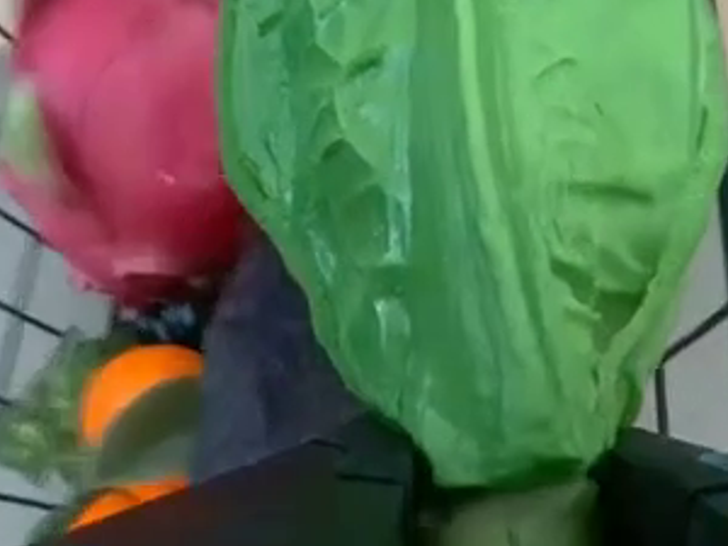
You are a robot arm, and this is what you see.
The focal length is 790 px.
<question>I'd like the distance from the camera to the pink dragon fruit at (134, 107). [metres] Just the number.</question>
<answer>0.222</answer>
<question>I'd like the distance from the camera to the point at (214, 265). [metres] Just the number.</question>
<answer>0.239</answer>
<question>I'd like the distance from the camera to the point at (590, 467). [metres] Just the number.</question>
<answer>0.080</answer>
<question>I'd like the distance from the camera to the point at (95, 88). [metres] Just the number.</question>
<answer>0.224</answer>
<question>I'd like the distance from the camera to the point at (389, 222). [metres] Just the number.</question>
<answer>0.081</answer>
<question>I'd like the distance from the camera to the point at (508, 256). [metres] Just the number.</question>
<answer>0.074</answer>
